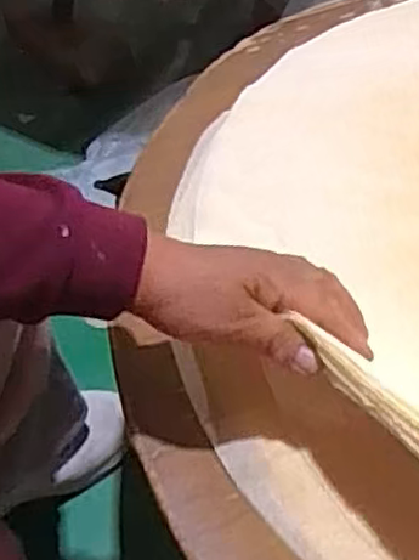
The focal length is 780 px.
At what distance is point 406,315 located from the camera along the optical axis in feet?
1.715

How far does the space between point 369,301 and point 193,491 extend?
159mm

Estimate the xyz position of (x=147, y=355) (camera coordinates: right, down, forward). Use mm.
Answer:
(-41, 50, 563)

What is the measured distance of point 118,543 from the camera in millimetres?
831

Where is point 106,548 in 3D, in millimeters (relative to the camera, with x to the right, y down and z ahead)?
(-96, 255, 827)

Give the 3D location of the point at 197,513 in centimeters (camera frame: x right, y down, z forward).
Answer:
(-0.5, 13.5, 49.3)

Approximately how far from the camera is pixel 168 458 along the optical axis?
0.511 m

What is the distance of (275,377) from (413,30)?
39.2 centimetres

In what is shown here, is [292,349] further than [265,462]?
No

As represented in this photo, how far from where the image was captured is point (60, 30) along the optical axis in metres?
1.263

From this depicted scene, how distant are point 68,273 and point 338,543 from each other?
22.4 centimetres

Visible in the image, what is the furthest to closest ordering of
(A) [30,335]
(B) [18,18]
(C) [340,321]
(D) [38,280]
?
(B) [18,18]
(A) [30,335]
(C) [340,321]
(D) [38,280]

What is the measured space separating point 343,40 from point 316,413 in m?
0.368

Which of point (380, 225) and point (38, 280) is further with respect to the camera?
point (380, 225)

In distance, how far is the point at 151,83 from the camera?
1240 millimetres

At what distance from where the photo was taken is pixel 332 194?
0.578 m

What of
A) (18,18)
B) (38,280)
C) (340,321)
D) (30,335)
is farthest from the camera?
(18,18)

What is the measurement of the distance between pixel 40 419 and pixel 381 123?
1.312 feet

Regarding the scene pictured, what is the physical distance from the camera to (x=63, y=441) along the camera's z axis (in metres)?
0.781

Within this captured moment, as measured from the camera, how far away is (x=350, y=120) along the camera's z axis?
0.619 m

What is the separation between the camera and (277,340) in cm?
45.0

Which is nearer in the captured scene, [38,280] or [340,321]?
[38,280]

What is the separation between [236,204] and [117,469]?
37.7 cm
